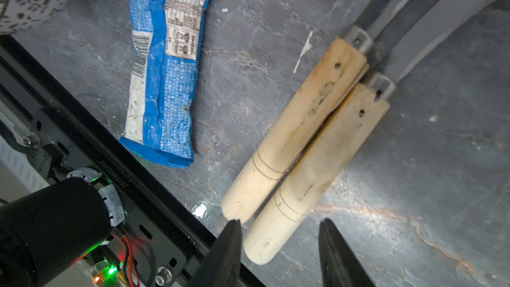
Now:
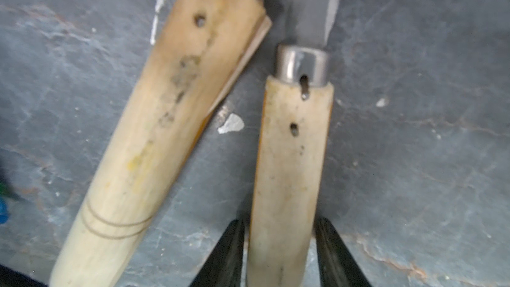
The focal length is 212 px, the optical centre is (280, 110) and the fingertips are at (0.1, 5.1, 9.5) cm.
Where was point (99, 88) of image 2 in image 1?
[259, 94]
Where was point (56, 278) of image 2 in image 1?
[229, 199]
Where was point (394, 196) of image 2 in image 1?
[442, 190]
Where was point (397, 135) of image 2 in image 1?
[445, 143]
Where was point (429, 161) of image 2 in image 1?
[471, 165]
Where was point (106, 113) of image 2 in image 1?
[259, 108]
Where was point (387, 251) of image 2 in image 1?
[437, 238]
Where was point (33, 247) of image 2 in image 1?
[193, 186]
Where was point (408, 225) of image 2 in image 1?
[454, 217]
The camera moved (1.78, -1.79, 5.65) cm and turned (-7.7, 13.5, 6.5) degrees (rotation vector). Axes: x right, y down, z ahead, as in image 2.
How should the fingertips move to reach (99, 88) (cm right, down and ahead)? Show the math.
Same point in image 1: (259, 94)
Lens distortion: small
With the camera's turn undone = (259, 94) rotated by (7.7, -13.5, -6.5) degrees = (202, 69)
Parallax in x = 202 - 99 = 103 px
Pixels from centre = 202 - 280 = -78 px
Depth = (focal length * move right - pixels from centre * move ahead) / parallax = (212 * 1.78 - (-78) * 5.65) / 103 = (377.36 - (-440.7)) / 103 = 818.06 / 103 = 7.9 cm
Right of the camera = (x - centre x) * depth / focal length = (99 - 280) * 7.9 / 212 = -6.7 cm
Down from the camera = (y - centre y) * depth / focal length = (88 - 110) * 7.9 / 212 = -0.8 cm
Offset = (right, down, depth) - fingertips = (-6.7, -0.8, 7.9) - (0.1, 5.1, 9.5) = (-6.8, -5.9, -1.6) cm
Between the fingers? no
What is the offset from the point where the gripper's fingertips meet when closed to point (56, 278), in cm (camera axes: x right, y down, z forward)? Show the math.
Same point in image 1: (229, 199)
Lens distortion: small
With the camera's turn undone = (229, 199) rotated by (7.7, -13.5, -6.5) degrees = (186, 181)
Parallax in x = 186 - 56 = 130 px
Pixels from centre = 186 - 280 = -94 px
Depth = (focal length * move right - pixels from centre * move ahead) / parallax = (212 * 1.78 - (-94) * 5.65) / 130 = (377.36 - (-531.1)) / 130 = 908.46 / 130 = 7.0 cm
Right of the camera ≈ -7.4 cm
Down from the camera ≈ 5.2 cm
Offset = (right, down, depth) - fingertips = (-7.4, 5.2, 7.0) - (0.1, 5.1, 9.5) = (-7.5, 0.1, -2.5) cm
Between the fingers? no
